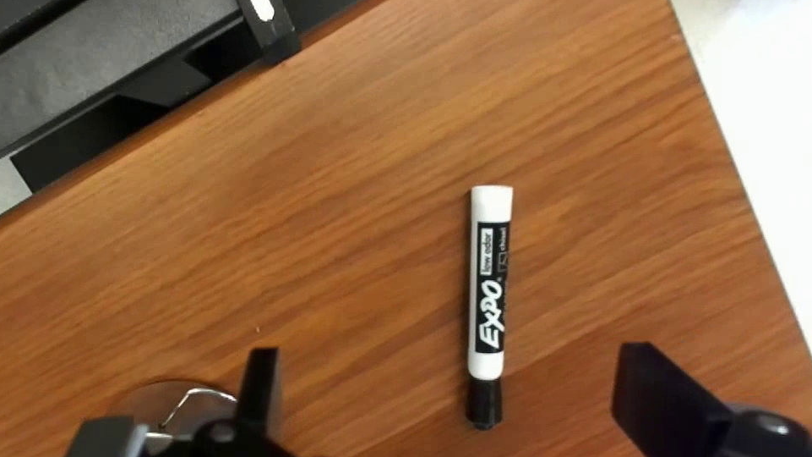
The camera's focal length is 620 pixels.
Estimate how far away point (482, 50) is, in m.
0.28
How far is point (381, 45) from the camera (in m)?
0.28
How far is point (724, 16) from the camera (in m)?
0.97
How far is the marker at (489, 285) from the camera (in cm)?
31.3
